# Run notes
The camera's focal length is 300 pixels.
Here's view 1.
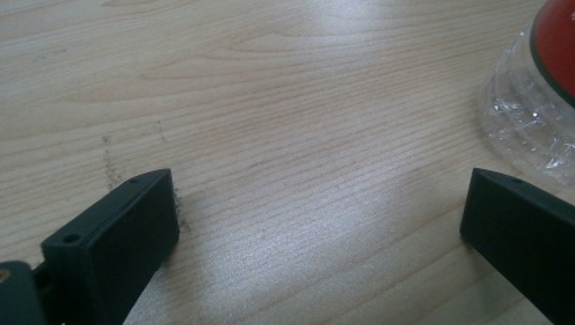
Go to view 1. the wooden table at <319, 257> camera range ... 9.8 cm
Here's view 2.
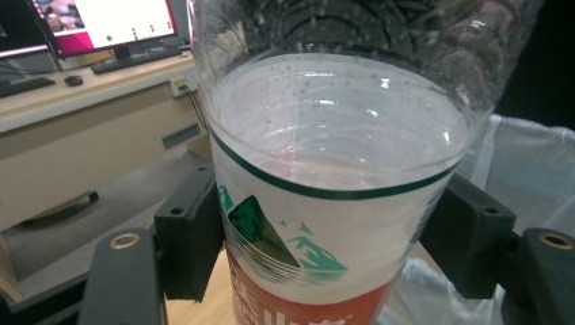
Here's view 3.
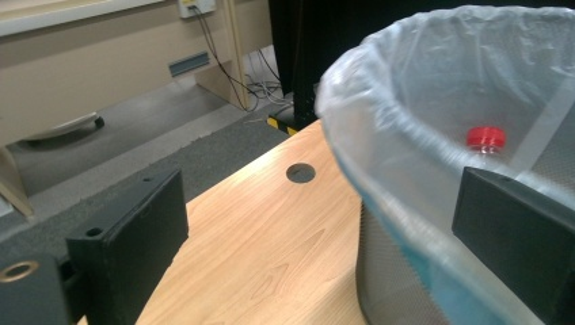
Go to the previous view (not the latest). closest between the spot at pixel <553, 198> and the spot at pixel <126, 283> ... the spot at pixel <126, 283>
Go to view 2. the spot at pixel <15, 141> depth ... 108.2 cm
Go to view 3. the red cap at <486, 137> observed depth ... 28.1 cm
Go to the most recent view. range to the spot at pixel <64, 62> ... 111.4 cm
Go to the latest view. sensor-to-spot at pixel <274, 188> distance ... 48.0 cm
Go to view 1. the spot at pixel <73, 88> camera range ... 12.9 cm
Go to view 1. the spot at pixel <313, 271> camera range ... 9.6 cm
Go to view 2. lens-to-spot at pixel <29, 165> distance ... 113.4 cm
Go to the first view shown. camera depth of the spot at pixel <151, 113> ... 12.4 cm
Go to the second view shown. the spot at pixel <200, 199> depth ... 7.6 cm
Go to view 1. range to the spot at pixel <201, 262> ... 9.8 cm
